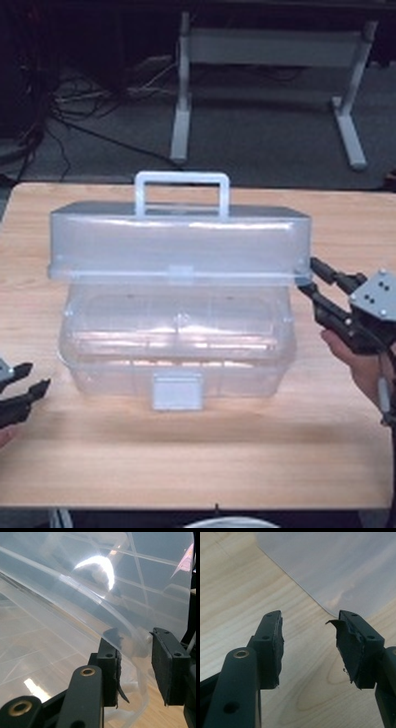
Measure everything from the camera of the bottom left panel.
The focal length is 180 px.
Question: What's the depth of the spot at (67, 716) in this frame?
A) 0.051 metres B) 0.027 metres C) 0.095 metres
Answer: A

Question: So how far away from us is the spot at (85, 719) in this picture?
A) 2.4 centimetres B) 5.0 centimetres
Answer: B

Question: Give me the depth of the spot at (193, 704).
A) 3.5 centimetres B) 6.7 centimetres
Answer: B

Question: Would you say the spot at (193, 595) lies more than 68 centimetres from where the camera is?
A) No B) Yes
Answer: B

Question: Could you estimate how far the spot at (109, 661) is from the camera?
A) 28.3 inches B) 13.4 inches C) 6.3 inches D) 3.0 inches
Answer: D

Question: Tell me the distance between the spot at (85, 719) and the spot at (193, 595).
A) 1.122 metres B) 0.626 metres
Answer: A

